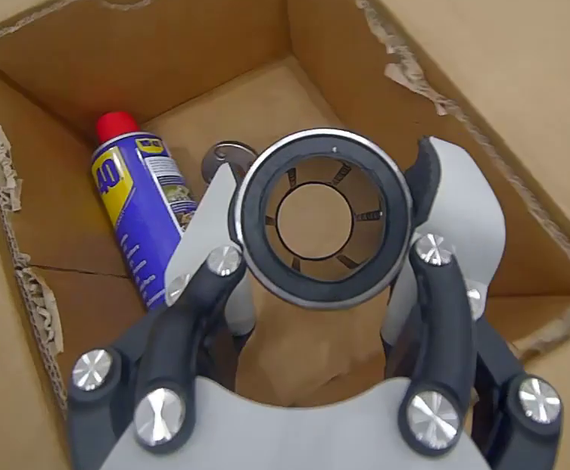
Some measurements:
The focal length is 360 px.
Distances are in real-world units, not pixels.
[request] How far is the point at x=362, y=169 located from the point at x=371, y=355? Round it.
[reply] ~24 centimeters
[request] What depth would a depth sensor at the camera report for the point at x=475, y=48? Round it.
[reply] ~16 centimeters
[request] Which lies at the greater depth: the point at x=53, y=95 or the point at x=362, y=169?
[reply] the point at x=53, y=95
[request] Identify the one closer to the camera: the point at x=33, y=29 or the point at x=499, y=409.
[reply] the point at x=499, y=409
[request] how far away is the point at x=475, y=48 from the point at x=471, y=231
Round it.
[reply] ~13 centimeters
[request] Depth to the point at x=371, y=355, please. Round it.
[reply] ~30 centimeters
